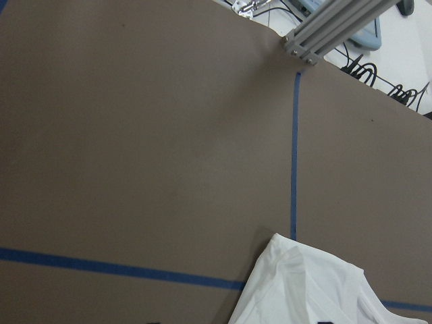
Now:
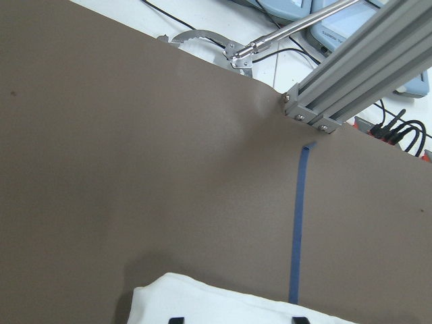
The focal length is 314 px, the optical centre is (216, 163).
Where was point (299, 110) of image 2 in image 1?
[295, 47]
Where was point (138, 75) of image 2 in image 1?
[192, 18]
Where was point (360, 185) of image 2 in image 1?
[333, 101]
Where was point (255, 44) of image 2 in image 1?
[255, 2]
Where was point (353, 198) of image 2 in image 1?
[328, 109]
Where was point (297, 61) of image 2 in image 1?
[284, 18]
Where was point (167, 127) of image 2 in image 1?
[214, 54]
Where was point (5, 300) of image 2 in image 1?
[144, 143]
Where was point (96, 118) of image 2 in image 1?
[173, 45]
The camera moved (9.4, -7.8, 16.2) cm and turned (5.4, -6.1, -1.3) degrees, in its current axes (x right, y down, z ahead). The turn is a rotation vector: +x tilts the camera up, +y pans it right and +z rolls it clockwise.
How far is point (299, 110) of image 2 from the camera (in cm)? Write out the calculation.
In image 1: (295, 47)
Lens distortion: small
With the camera's turn undone = (295, 47) rotated by (-5.4, 6.1, 1.3) degrees = (331, 79)
Disparity in x = 331 - 299 = 32 px
Pixels from centre = 331 - 216 = 115 px
Depth = (focal length * move right - pixels from centre * move ahead) / disparity = (314 * 9.4 - 115 * 16.2) / 32 = (2951.6 - 1863) / 32 = 1088.6 / 32 = 34.0 cm
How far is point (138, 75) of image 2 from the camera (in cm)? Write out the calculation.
In image 1: (192, 18)
Lens distortion: small
With the camera's turn undone = (192, 18) rotated by (-5.4, 6.1, 1.3) degrees = (229, 53)
Disparity in x = 229 - 138 = 91 px
Pixels from centre = 229 - 216 = 13 px
Depth = (focal length * move right - pixels from centre * move ahead) / disparity = (314 * 9.4 - 13 * 16.2) / 91 = (2951.6 - 210.6) / 91 = 2741 / 91 = 30.1 cm
